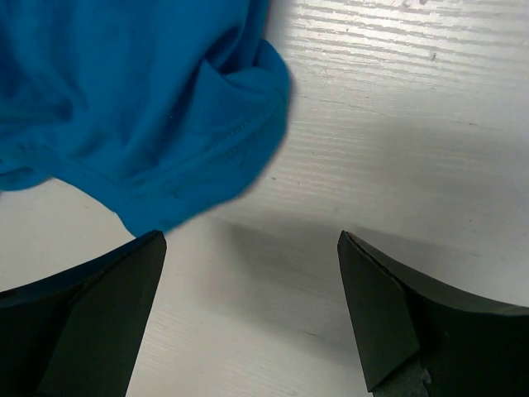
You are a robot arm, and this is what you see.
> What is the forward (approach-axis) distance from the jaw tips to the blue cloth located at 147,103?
0.051 metres
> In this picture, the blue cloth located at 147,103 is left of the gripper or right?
left
